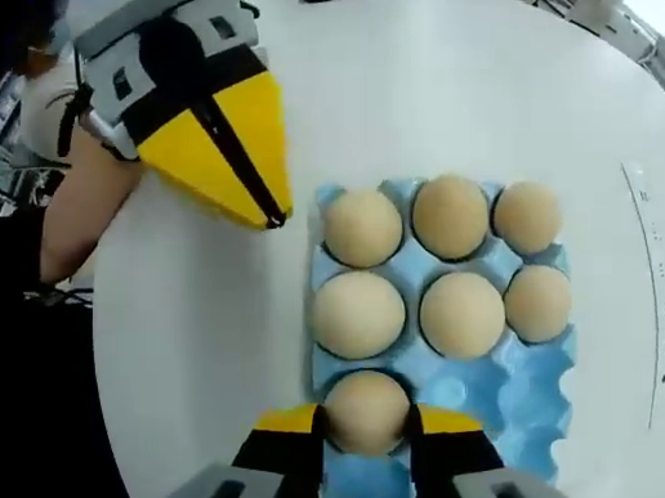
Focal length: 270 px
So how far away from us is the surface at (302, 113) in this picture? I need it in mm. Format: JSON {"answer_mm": 209}
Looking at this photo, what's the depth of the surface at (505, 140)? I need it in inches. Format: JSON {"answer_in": 7.0}
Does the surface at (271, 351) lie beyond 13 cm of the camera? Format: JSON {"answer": true}
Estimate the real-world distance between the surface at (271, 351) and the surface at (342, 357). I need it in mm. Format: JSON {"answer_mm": 61}
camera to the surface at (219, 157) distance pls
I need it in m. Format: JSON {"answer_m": 0.068}
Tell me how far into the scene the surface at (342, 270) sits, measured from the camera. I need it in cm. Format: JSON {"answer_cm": 13.2}
